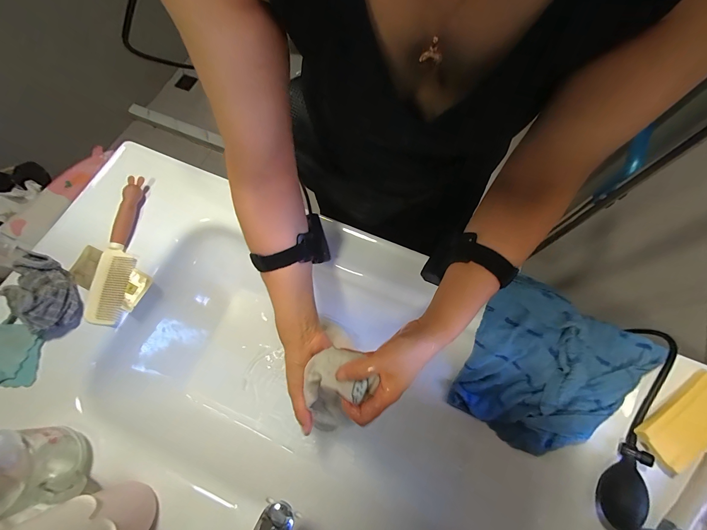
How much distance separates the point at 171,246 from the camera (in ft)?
1.612

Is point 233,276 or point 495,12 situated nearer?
point 495,12

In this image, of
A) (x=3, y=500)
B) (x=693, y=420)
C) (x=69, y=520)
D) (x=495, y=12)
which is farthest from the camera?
(x=693, y=420)

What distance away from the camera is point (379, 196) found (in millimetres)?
472

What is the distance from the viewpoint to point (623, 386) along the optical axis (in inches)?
15.48

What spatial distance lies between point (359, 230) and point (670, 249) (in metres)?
0.664

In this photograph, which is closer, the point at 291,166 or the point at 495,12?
the point at 495,12

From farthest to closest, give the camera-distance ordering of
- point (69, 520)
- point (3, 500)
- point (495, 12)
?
1. point (3, 500)
2. point (69, 520)
3. point (495, 12)

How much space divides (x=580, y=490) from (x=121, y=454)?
22.78 inches

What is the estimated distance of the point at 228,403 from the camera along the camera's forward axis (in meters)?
0.495

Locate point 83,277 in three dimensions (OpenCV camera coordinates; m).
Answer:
(-0.398, 0.018, 0.455)

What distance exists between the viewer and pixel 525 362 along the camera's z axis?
1.378 ft

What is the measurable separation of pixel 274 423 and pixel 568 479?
0.408m

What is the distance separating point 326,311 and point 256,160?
10.19 inches

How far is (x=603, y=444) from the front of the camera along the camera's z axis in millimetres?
391

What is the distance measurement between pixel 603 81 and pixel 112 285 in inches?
23.12

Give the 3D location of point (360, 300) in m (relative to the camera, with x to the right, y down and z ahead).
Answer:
(0.012, 0.055, 0.481)

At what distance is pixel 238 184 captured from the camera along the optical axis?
324 mm

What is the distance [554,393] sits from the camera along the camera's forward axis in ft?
1.355

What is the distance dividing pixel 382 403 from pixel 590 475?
0.961 ft

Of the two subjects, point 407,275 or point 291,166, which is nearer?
point 291,166

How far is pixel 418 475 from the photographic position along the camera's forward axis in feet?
1.526

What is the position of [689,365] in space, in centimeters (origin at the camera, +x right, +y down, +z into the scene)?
(44.7, 13.4, 41.0)
